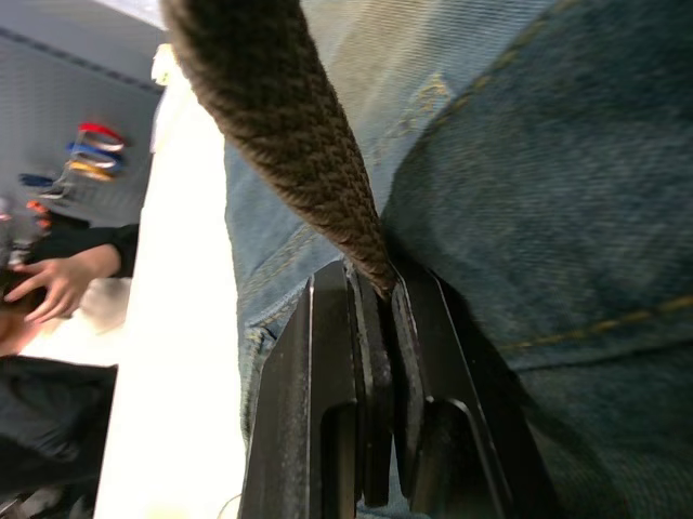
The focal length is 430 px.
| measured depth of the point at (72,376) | 84 centimeters |
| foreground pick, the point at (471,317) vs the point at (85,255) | The point at (471,317) |
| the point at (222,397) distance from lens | 27 centimeters |
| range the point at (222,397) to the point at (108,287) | 84 centimeters |
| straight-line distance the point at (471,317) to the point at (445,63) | 7 centimeters |
